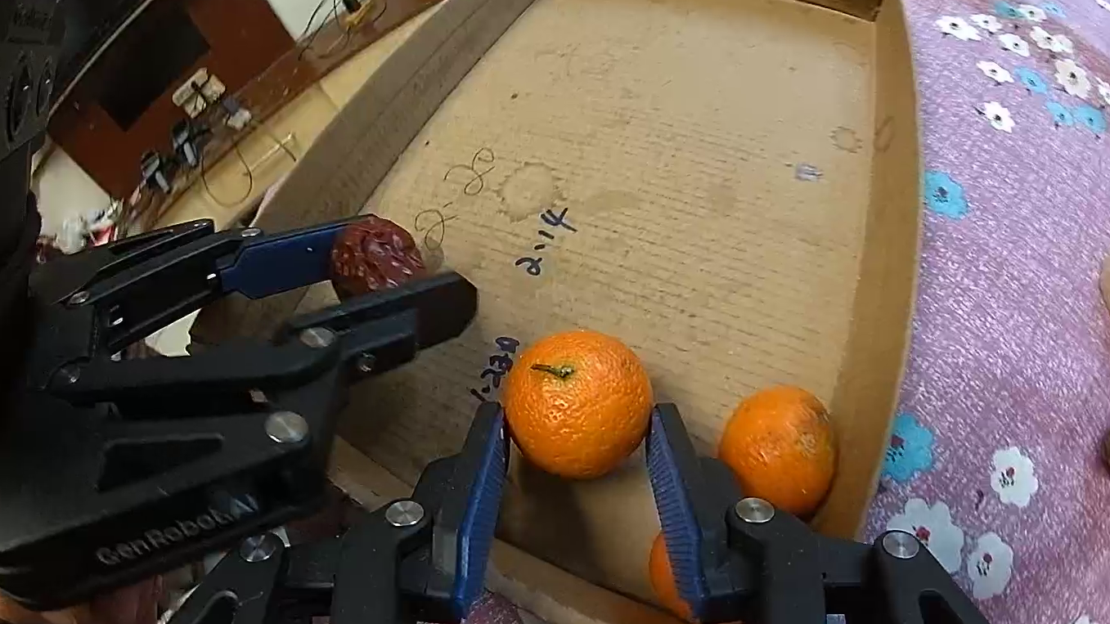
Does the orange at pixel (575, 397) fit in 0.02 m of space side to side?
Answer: no
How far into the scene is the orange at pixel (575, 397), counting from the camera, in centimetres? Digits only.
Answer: 10.8
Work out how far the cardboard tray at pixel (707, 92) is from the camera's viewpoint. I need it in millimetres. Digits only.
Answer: 198
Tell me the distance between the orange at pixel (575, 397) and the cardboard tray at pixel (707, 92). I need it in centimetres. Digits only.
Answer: 15.1
